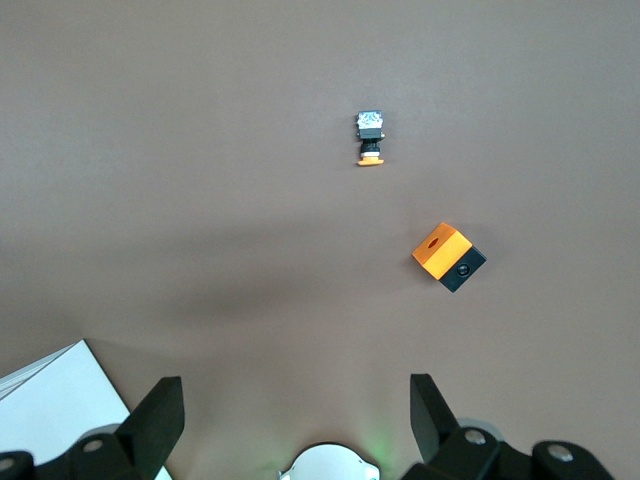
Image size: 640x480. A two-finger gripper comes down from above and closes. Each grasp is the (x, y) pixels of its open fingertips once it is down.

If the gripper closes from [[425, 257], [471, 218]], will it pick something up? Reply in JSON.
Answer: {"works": false, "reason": "finger_hits_object"}

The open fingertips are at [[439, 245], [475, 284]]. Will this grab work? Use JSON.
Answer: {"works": false, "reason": "finger_hits_object"}

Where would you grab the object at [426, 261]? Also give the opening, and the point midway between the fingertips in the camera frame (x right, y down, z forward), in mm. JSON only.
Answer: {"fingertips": [[427, 277], [470, 236]], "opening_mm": 89, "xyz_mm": [192, 24, 589]}

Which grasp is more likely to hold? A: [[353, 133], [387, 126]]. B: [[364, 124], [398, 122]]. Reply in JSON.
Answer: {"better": "A", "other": "finger_hits_object"}

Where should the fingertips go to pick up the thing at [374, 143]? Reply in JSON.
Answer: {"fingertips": [[351, 138], [391, 137]]}

